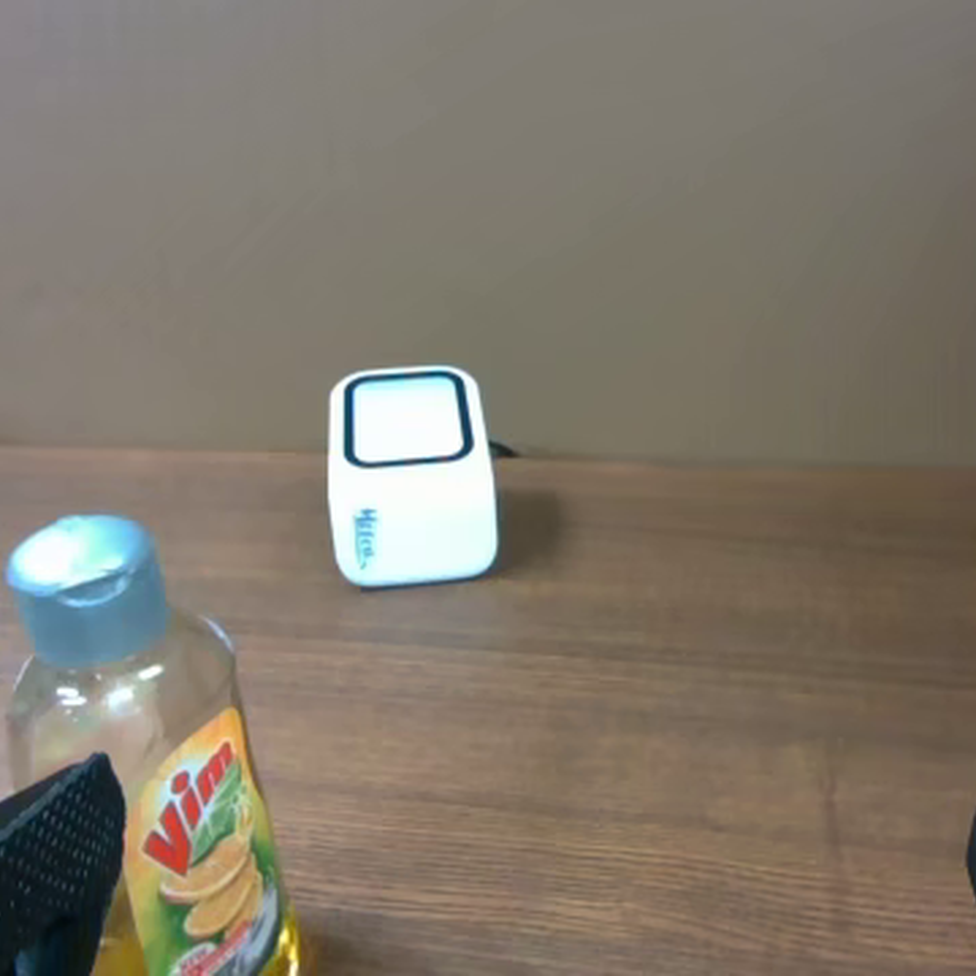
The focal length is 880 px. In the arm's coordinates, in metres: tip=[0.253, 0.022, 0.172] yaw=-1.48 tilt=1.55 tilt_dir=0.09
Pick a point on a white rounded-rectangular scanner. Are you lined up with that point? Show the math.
White rounded-rectangular scanner: pixel (408, 443)
Where the gripper would land if it went straight down: below the picture
Offset right in the picture: about -0.084 m
Offset up in the picture: about 0.389 m
Picture right, in the arm's axes = (cos(yaw), sin(yaw)) = (cos(-1.48), sin(-1.48)) = (0.091, -0.996)
Picture up, in the arm's axes = (-sin(yaw), cos(yaw)) = (0.996, 0.091)
Move = offset right * picture right + offset up * picture up = -0.084 * (0.091, -0.996) + 0.389 * (0.996, 0.091) = (0.380, 0.119) m
Goal = tip + move = (0.253, 0.022) + (0.380, 0.119) = (0.633, 0.141) m
Length of the move = sqrt(0.380^2 + 0.119^2) = 0.398 m
Lined up (within 0.02 m)? 0.398 >= 0.02, so no
